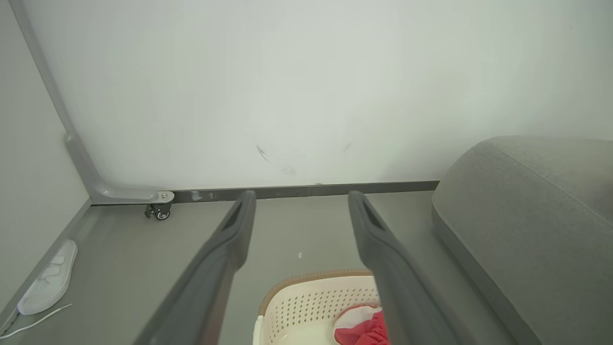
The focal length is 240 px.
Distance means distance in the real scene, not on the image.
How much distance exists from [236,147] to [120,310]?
0.426 meters

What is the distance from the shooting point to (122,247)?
0.558 meters

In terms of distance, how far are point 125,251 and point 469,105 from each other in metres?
1.007

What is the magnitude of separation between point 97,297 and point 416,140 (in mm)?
892

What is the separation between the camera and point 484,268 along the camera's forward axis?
1.593ft

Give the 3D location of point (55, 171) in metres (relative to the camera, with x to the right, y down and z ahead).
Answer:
(-0.527, 0.009, 0.467)

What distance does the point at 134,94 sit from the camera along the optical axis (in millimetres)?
514

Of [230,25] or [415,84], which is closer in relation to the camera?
[230,25]

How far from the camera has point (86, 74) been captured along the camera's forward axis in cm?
47.3

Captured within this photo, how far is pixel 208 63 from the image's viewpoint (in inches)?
20.00

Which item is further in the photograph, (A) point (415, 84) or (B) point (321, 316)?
(A) point (415, 84)

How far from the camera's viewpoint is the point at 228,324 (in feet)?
1.473

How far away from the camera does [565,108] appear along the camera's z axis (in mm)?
748

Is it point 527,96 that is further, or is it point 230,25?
point 527,96

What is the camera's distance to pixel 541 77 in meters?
0.662

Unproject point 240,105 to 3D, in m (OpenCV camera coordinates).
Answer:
(-0.160, -0.150, 0.572)

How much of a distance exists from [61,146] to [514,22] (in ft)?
3.611
